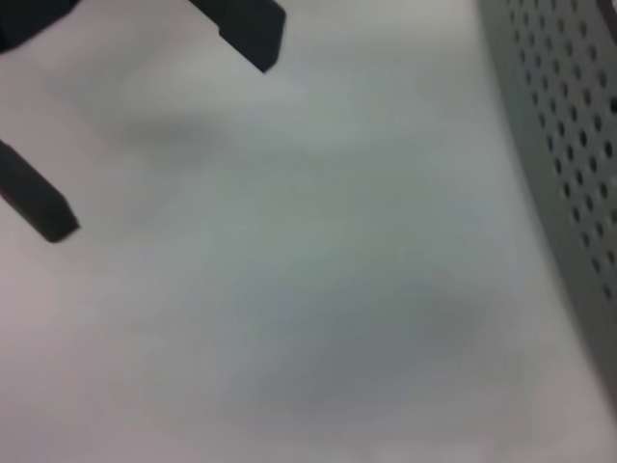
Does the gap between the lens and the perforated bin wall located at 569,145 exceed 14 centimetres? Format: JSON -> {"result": true}
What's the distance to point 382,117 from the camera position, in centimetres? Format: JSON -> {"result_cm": 28.1}
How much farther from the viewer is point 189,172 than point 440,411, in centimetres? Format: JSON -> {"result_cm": 3.9}
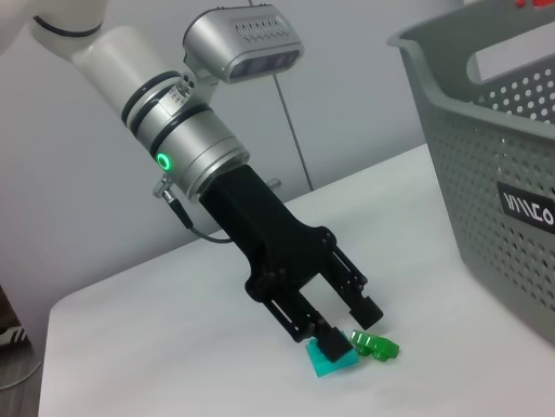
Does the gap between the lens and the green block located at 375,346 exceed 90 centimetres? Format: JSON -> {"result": false}
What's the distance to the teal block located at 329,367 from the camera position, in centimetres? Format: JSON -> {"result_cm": 47.9}
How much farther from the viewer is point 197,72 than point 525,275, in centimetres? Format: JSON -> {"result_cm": 6.6}
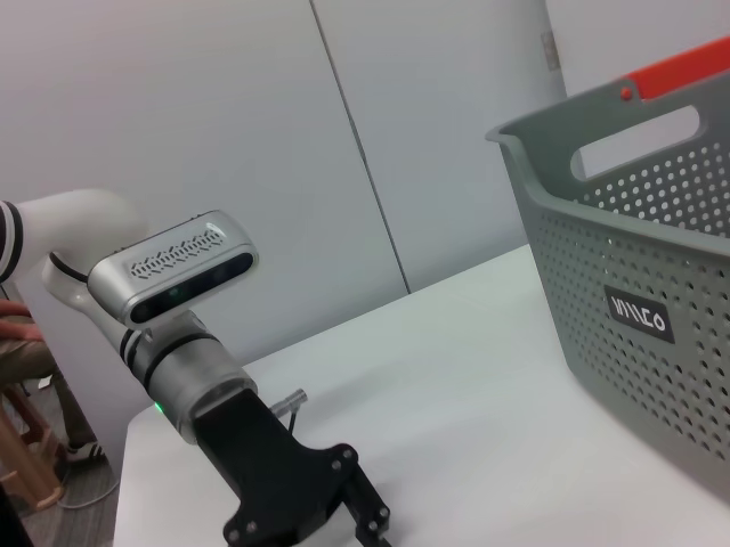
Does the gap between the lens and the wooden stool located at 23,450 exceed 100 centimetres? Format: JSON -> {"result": true}
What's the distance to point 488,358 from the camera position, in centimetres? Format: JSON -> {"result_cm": 61.2}
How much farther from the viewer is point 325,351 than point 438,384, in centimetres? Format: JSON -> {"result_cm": 16.3}
